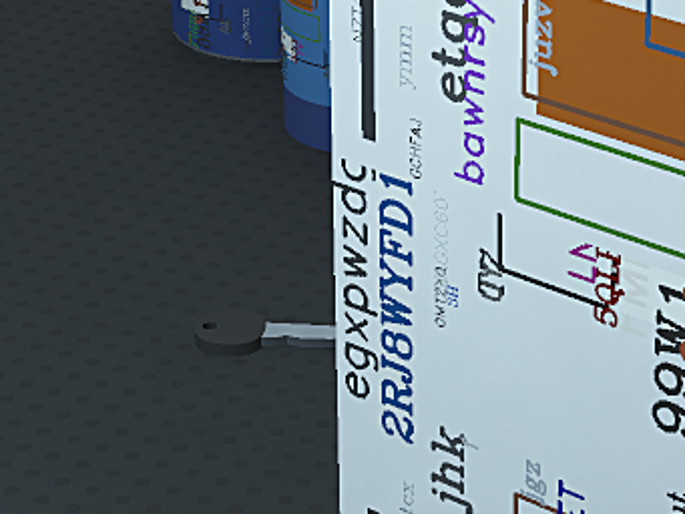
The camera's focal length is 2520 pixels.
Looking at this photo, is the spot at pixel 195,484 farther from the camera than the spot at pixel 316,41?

No.

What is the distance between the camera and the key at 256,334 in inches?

25.9 in.

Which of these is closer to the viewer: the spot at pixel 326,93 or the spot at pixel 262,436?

The spot at pixel 262,436.

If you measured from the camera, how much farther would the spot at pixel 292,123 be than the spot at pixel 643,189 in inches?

13.7 in.

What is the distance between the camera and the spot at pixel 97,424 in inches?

24.6 in.

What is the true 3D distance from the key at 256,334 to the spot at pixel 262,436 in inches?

1.8 in.

